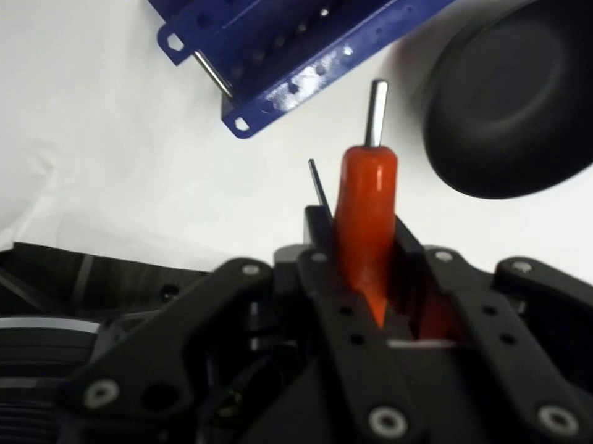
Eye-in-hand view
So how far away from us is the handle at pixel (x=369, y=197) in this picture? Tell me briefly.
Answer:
The camera is separated from the handle at pixel (x=369, y=197) by 5.4 inches.
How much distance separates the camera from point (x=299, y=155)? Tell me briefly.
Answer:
The depth of point (x=299, y=155) is 17.1 inches.
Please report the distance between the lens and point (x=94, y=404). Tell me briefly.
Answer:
In this image, the depth of point (x=94, y=404) is roughly 2.9 inches.
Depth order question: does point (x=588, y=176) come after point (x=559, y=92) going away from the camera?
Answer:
Yes.
